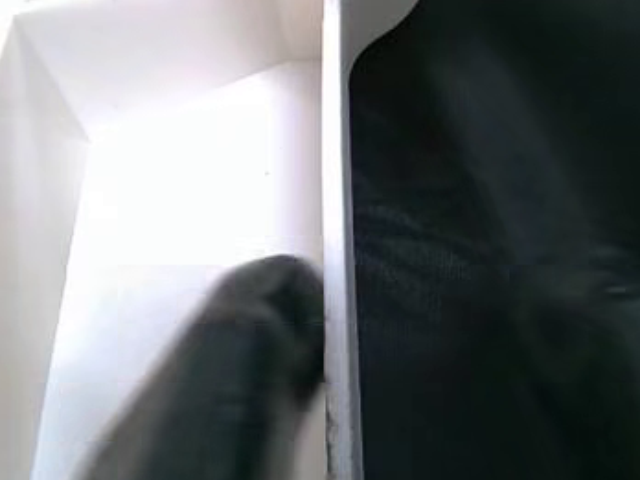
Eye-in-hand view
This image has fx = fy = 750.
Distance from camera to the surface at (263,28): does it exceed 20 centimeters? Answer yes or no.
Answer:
no
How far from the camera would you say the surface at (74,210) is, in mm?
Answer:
141 millimeters
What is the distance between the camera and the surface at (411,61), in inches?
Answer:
6.0 inches
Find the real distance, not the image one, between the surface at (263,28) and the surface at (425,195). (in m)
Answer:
0.045 meters
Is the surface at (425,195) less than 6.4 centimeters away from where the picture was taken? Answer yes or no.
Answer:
no
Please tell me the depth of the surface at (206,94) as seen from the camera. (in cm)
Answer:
15.2 centimeters
